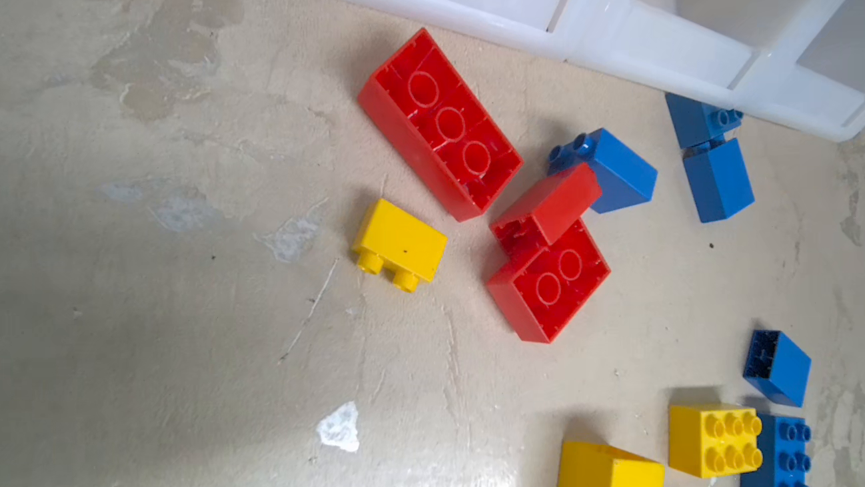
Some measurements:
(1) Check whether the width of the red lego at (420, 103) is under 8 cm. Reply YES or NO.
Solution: YES
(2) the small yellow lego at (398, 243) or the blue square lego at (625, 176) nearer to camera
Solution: small yellow lego
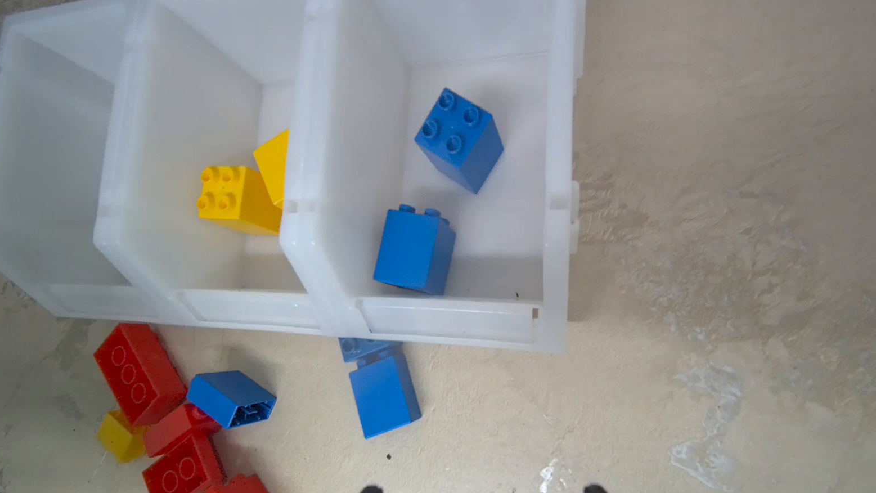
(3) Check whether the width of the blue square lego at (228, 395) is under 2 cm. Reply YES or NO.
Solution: NO
